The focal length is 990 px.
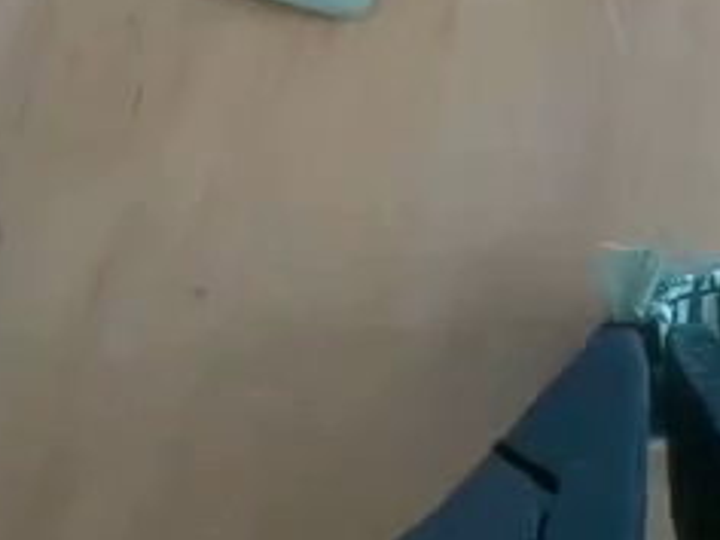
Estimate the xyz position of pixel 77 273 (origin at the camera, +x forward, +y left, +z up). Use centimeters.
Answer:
(11.4, 2.9, 0.0)

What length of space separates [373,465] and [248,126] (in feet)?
0.13

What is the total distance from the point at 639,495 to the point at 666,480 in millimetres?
40

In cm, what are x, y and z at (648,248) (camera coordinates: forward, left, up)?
(11.4, -3.4, 0.2)

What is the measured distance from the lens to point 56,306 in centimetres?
11.3

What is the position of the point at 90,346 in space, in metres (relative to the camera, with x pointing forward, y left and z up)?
(0.113, 0.027, -0.008)

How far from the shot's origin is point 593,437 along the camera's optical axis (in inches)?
3.01

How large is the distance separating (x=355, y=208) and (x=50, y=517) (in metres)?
0.04

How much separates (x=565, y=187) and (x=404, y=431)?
0.03 metres

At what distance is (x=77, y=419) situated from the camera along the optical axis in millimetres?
112

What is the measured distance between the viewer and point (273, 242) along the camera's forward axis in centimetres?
11.5

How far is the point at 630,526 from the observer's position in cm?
6.4

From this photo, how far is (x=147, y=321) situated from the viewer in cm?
11.3

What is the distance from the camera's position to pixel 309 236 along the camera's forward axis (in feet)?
0.38

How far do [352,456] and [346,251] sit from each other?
22 millimetres

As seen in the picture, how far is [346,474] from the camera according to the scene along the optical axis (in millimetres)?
111

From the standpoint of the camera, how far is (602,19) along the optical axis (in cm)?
11.9

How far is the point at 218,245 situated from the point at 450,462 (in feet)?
0.11
